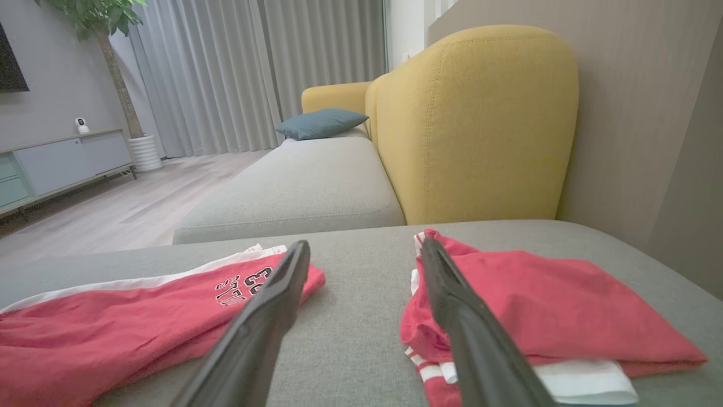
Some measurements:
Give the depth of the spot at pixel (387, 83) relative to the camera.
roughly 1105 mm
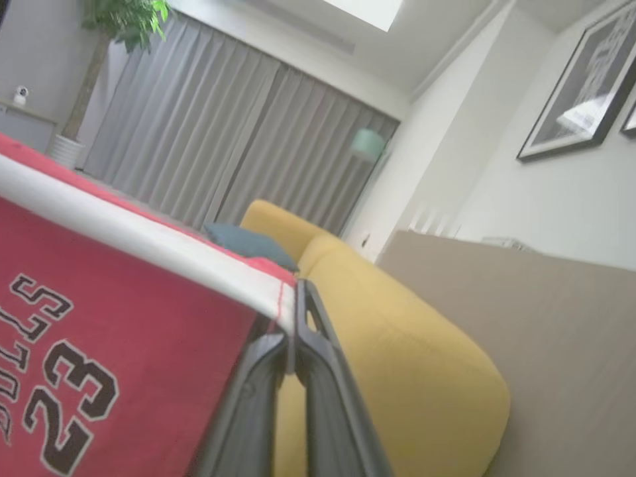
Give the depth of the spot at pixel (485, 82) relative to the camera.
roughly 1799 mm
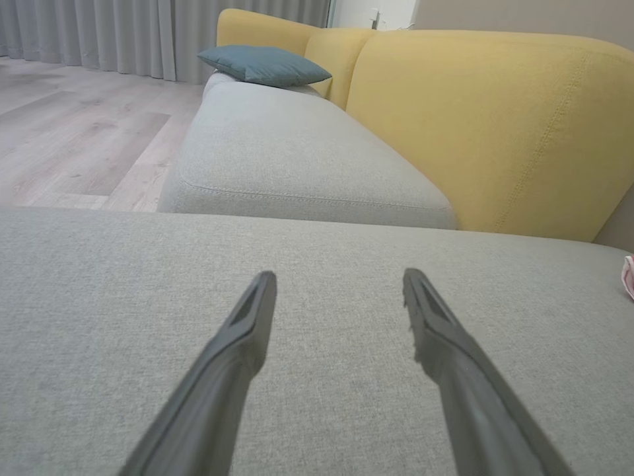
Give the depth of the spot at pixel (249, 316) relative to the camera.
roughly 84 mm
